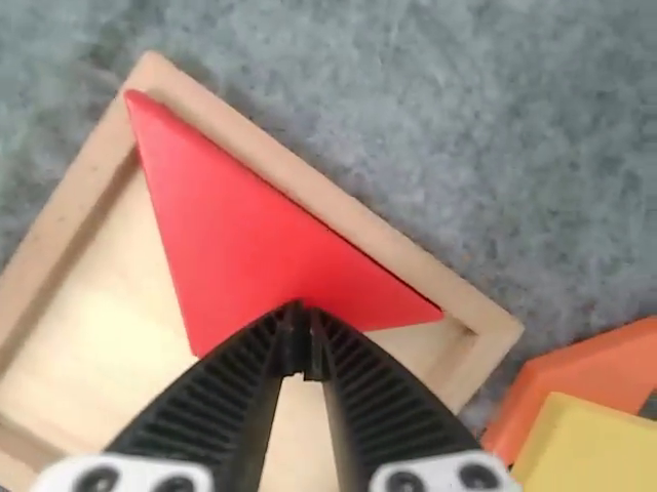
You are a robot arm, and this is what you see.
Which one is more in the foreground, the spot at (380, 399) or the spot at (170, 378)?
The spot at (380, 399)
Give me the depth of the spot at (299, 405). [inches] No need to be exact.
6 inches
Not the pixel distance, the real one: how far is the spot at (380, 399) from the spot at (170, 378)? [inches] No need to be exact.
3 inches
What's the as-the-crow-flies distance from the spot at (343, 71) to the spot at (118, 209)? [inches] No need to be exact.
3 inches
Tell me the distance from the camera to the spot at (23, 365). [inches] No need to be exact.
5 inches
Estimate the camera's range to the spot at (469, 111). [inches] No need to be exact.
5 inches
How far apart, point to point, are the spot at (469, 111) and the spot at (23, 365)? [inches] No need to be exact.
6 inches
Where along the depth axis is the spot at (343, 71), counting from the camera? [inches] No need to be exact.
5 inches
